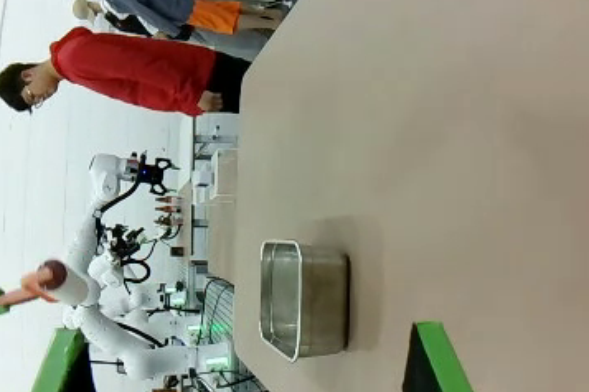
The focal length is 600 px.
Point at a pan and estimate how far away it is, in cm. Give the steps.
Location: (302, 302)
Edges: (304, 244), (304, 358)
Span in pixels = 358 - 244 = 114 px
Physical span: about 11.4 cm
Distance from the camera = focal length * physical span / span in pixels = 600 * 11.4 / 114 = 60.0 cm
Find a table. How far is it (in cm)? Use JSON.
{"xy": [523, 107], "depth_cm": 33.7}
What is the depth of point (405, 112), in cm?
50.0
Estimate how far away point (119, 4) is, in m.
3.777
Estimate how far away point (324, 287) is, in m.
0.583
